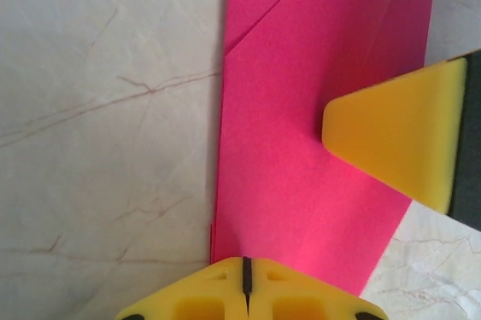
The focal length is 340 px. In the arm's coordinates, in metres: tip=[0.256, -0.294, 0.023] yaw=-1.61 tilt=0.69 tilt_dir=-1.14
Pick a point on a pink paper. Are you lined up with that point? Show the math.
Pink paper: pixel (344, 30)
Where the gripper would land, going straight down: (236, 268)
Offset right in the image ≈ 0.040 m
Offset up in the image ≈ 0.070 m
Image right, in the arm's axes = (cos(yaw), sin(yaw)) = (cos(-1.61), sin(-1.61)) = (-0.039, -0.999)
Image up, in the arm's axes = (-sin(yaw), cos(yaw)) = (0.999, -0.039)
Move = offset right * image right + offset up * image up = 0.040 * (-0.039, -0.999) + 0.070 * (0.999, -0.039) = (0.068, -0.043) m
Goal = tip + move = (0.256, -0.294) + (0.068, -0.043) = (0.324, -0.337) m
Distance to move = sqrt(0.068^2 + (-0.043)^2) = 0.080 m
Lined up (within 0.02 m)? 0.080 >= 0.02, so no
